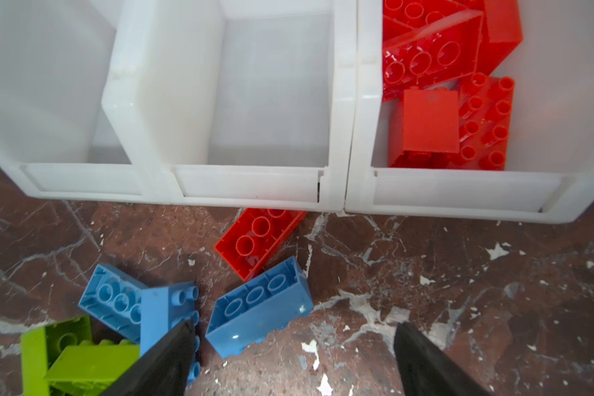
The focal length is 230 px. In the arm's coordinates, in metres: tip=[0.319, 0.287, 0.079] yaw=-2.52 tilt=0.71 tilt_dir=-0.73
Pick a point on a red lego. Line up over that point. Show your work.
Red lego: at (262, 228)
Spot straight below the gripper: (301, 310)
Error right in the image ~ -0.028 m
Error up in the image ~ 0.047 m
Image right, in the arm's axes = (cos(yaw), sin(yaw)) = (cos(-2.52), sin(-2.52)) = (-0.813, -0.582)
Image up, in the arm's axes = (-sin(yaw), cos(yaw)) = (0.582, -0.813)
Move = error right * image right + error up * image up = -0.028 * (-0.813, -0.582) + 0.047 * (0.582, -0.813) = (0.050, -0.022) m
New position = tip + move = (0.319, 0.287) + (0.050, -0.022) = (0.369, 0.265) m
Length of the move = sqrt(0.050**2 + (-0.022)**2) = 0.055 m
Lined up before moving (within 0.02 m)? 0.055 >= 0.02, so no
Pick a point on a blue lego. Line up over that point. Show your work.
Blue lego: at (168, 302)
Spot straight below the gripper: (301, 310)
Error right in the image ~ -0.084 m
Error up in the image ~ 0.003 m
Image right, in the arm's axes = (cos(yaw), sin(yaw)) = (cos(-2.52), sin(-2.52)) = (-0.813, -0.582)
Image up, in the arm's axes = (-sin(yaw), cos(yaw)) = (0.582, -0.813)
Move = error right * image right + error up * image up = -0.084 * (-0.813, -0.582) + 0.003 * (0.582, -0.813) = (0.070, 0.046) m
New position = tip + move = (0.319, 0.287) + (0.070, 0.046) = (0.389, 0.333) m
Length of the move = sqrt(0.070**2 + 0.046**2) = 0.084 m
Lined up before moving (within 0.02 m)? 0.084 >= 0.02, so no
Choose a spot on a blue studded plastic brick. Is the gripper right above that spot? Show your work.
Blue studded plastic brick: at (258, 309)
Spot straight below the gripper: (301, 310)
Error right in the image ~ -0.024 m
Error up in the image ~ 0.001 m
Image right, in the arm's axes = (cos(yaw), sin(yaw)) = (cos(-2.52), sin(-2.52)) = (-0.813, -0.582)
Image up, in the arm's axes = (-sin(yaw), cos(yaw)) = (0.582, -0.813)
Move = error right * image right + error up * image up = -0.024 * (-0.813, -0.582) + 0.001 * (0.582, -0.813) = (0.020, 0.013) m
New position = tip + move = (0.319, 0.287) + (0.020, 0.013) = (0.339, 0.300) m
Length of the move = sqrt(0.020**2 + 0.013**2) = 0.024 m
Lined up (within 0.02 m)? 0.024 >= 0.02, so no
